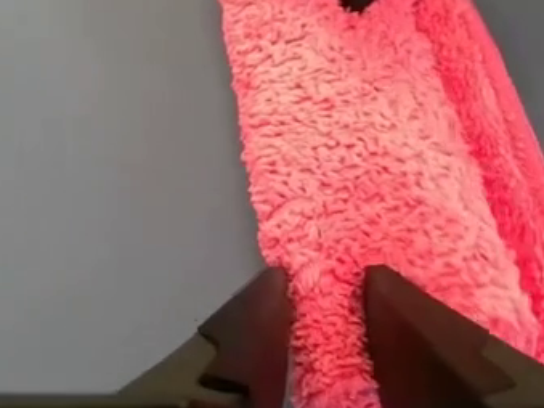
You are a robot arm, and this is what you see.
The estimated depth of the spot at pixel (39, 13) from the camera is 181 mm.
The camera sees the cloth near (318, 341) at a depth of 106 mm.
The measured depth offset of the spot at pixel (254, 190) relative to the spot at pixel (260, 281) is 27 mm.
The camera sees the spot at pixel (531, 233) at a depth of 116 mm.
